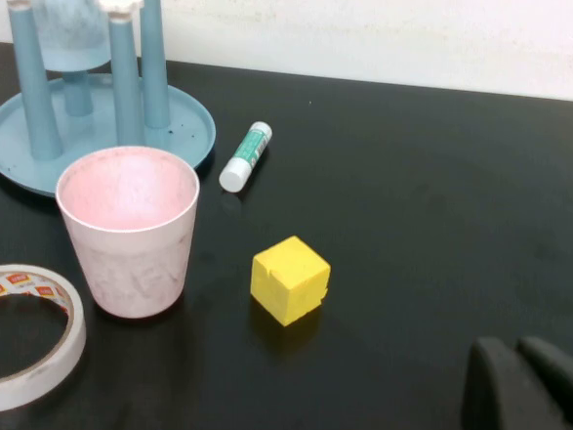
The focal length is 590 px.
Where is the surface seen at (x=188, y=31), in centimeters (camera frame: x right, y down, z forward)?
(-9.6, -17.9, 57.8)

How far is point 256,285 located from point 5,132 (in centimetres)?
24.7

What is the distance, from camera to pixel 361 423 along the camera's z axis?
316mm

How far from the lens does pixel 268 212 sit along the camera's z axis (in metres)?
0.437

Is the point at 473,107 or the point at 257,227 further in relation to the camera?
the point at 473,107

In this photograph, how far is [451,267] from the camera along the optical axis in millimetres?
416

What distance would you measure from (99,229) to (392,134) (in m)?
0.321

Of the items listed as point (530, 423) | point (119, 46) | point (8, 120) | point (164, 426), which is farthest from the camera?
point (8, 120)

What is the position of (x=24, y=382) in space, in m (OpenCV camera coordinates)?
(-0.131, 0.084, 0.293)

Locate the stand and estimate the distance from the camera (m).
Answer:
(4,147), 0.447 m

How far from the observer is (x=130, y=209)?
0.360m

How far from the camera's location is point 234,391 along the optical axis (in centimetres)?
32.0

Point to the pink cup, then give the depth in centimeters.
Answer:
(132, 234), 30.1 centimeters

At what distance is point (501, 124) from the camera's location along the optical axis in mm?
579

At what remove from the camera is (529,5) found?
57.1cm

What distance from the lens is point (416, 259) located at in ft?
1.372

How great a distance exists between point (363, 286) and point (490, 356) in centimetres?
28.8

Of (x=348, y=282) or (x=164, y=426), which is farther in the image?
(x=348, y=282)

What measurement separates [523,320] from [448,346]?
0.198 feet
